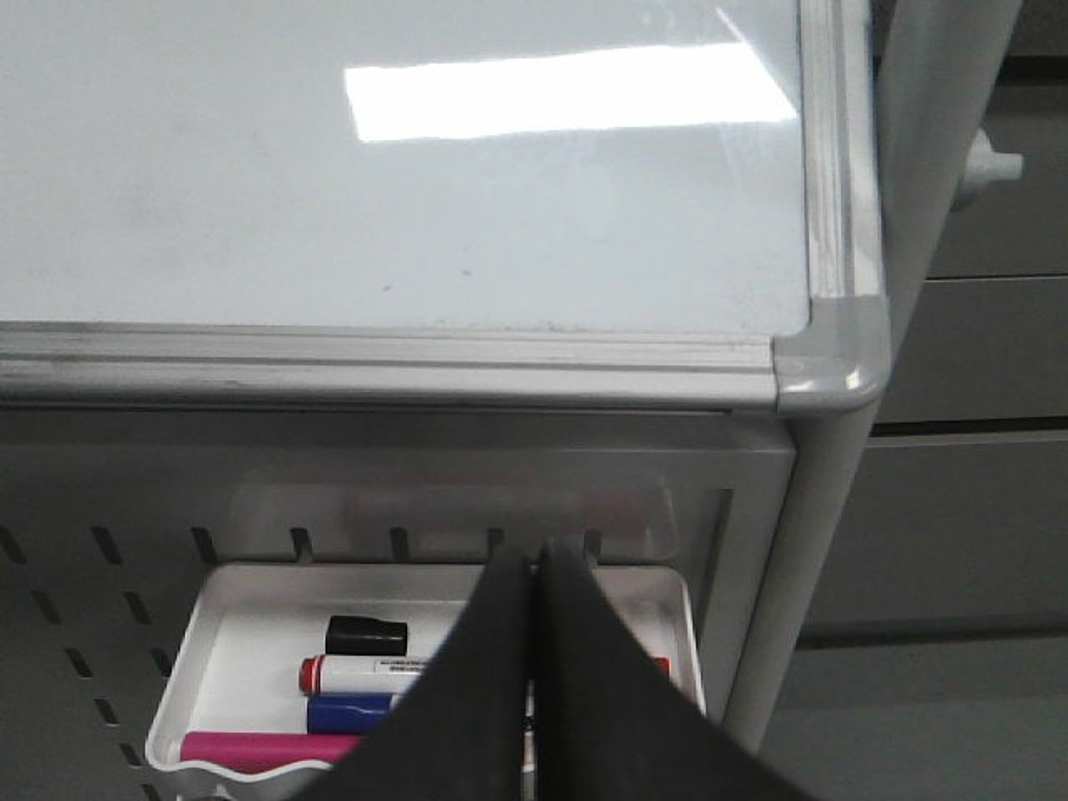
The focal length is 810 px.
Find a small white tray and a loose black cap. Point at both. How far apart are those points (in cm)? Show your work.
Small white tray: at (252, 601), depth: about 35.3 cm
Loose black cap: at (367, 633), depth: about 33.6 cm
Offset in the image plane: about 5.4 cm
Depth offset = 35.3 - 33.6 = 1.7 cm
Distance = sqrt(offset in the image plane^2 + depth offset^2) = sqrt(5.4^2 + 1.7^2) = 5.7 cm
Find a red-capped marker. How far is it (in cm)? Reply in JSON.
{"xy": [361, 675], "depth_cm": 31.8}
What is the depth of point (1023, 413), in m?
0.837
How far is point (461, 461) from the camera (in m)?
0.295
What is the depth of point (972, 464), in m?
0.882
